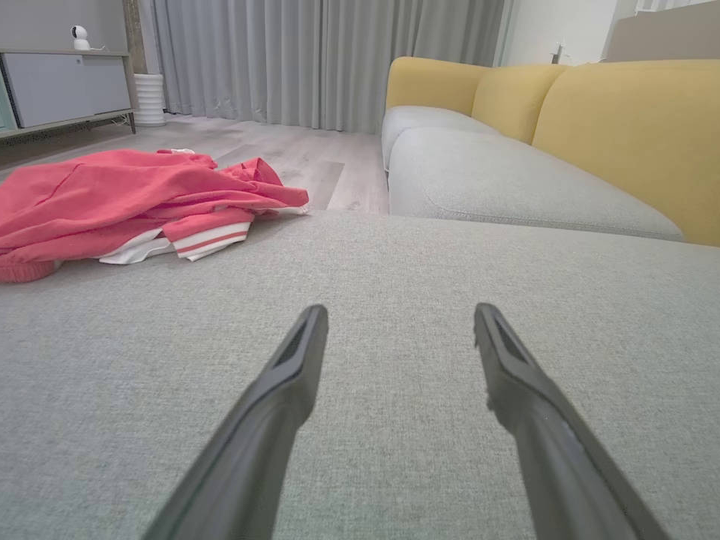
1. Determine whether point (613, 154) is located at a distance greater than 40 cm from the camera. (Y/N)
Y.
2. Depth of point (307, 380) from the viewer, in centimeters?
Around 8.3 cm.
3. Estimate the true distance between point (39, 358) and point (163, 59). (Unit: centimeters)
Around 410.8 cm.
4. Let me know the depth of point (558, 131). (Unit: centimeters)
Around 134.7 cm.
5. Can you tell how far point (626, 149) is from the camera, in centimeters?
Around 93.0 cm.
